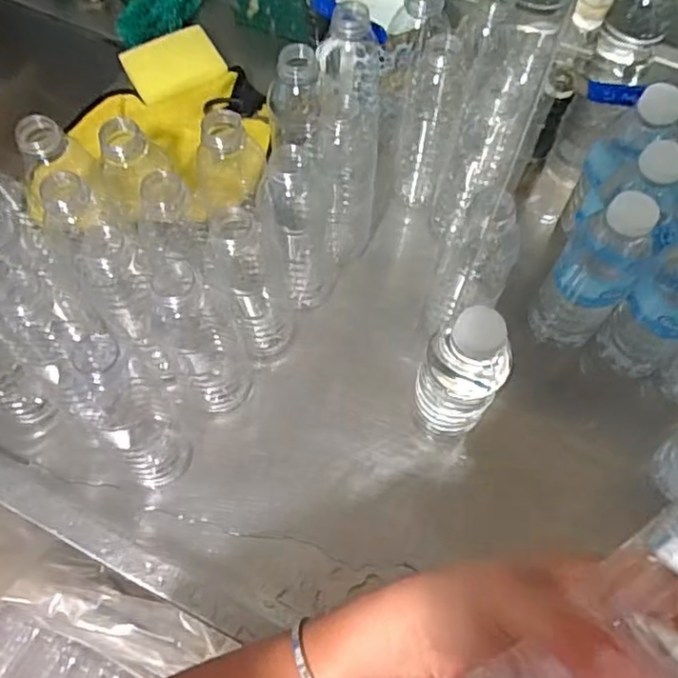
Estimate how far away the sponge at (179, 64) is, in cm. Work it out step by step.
Opposite edges: (130, 82), (217, 49)
Actual span ~ 10.2 cm
Apparent span = sqrt((217 - 130)**2 + (82 - 49)**2) = 93 px
Focal length ~ 640 px
Depth = focal length * actual span / apparent span = 640 * 10.2 / 93 = 70.2 cm
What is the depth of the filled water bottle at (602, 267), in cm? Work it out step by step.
Opposite edges: (641, 191), (554, 342)
Actual span ~ 13.7 cm
Apparent span = sqrt((641 - 554)**2 + (342 - 191)**2) = 174 px
Depth = focal length * actual span / apparent span = 640 * 13.7 / 174 = 50.4 cm
